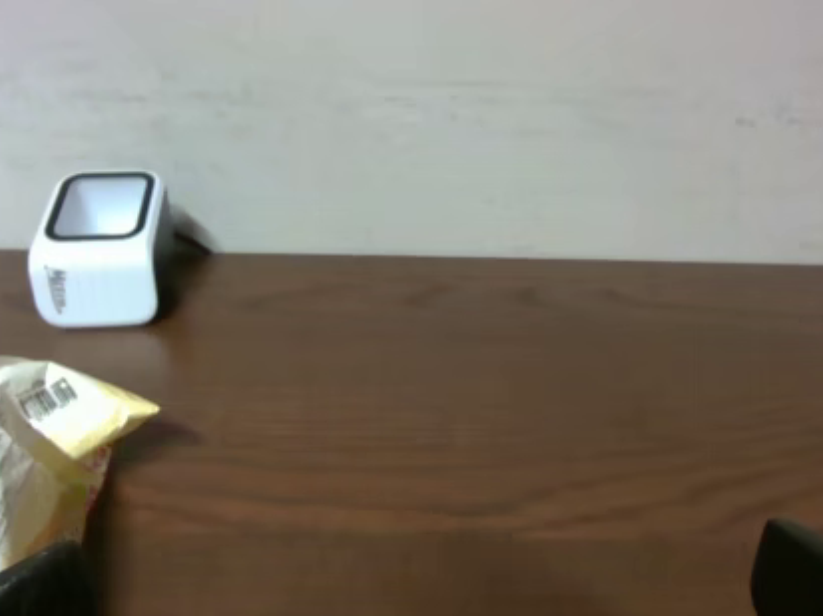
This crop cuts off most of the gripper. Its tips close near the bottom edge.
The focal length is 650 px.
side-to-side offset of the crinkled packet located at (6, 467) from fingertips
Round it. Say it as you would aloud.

Left: sixteen centimetres.

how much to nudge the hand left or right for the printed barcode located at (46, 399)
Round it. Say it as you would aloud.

Left: eighteen centimetres.

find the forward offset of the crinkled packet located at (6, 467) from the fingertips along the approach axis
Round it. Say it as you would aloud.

Fourteen centimetres.

